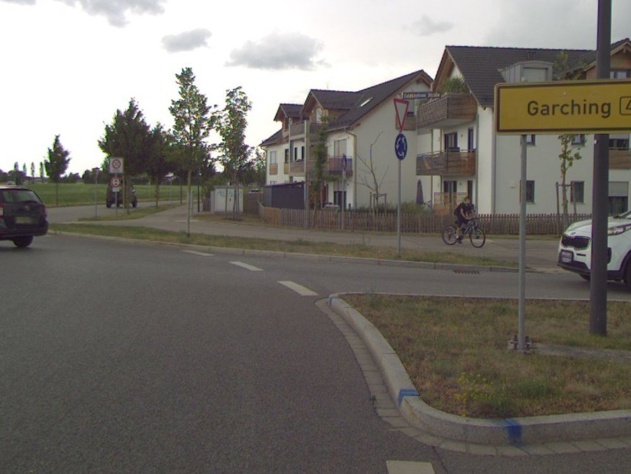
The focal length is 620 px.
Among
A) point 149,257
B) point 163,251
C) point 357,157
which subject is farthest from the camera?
point 357,157

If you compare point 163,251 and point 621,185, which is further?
point 621,185

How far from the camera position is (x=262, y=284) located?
9398 mm

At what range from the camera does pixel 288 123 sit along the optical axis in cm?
5094

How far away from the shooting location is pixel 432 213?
2802 centimetres

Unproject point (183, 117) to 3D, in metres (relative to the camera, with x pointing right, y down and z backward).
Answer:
(-4.25, -3.66, -19.56)

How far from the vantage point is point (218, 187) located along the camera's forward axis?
38564 millimetres

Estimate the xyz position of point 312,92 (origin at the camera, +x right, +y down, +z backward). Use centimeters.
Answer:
(-23, -1088, -4822)

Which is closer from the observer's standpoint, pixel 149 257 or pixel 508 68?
pixel 149 257

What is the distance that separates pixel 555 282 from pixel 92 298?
7416 millimetres

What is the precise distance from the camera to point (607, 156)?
32.9 metres

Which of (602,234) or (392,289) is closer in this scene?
(392,289)

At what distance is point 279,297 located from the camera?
8.36 m

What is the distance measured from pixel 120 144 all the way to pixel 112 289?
29276 millimetres

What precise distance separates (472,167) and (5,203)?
2564 cm

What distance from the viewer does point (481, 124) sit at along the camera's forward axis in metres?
5.73

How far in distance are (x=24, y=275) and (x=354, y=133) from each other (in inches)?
1393

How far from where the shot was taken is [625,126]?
5.46 m

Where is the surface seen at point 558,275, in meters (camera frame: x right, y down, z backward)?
(4.44, 0.67, -11.59)

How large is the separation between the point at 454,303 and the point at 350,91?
4364 cm

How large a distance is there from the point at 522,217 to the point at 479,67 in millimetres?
9978

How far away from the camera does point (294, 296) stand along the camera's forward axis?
8432 millimetres

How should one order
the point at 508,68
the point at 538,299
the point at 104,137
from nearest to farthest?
1. the point at 538,299
2. the point at 508,68
3. the point at 104,137
